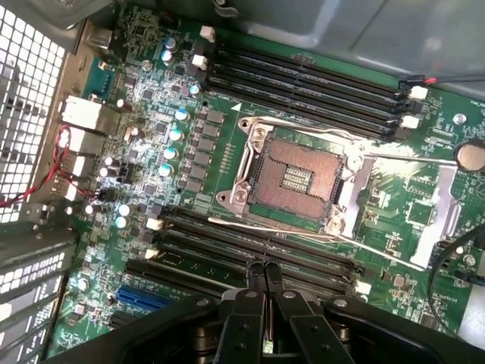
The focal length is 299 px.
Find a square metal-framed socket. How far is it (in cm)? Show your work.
Location: (297, 178)
Endpoints: (241, 158), (358, 193)
Size in pixels = sqrt((358 - 241)^2 + (193 - 158)^2) = 122 px
True size ≈ 8.4 cm
Distance from the camera = focal length * true size / size in pixels = 299 * 8.4 / 122 = 20.6 cm
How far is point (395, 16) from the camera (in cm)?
15.2
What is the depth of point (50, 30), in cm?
16.7
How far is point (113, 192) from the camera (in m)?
0.22
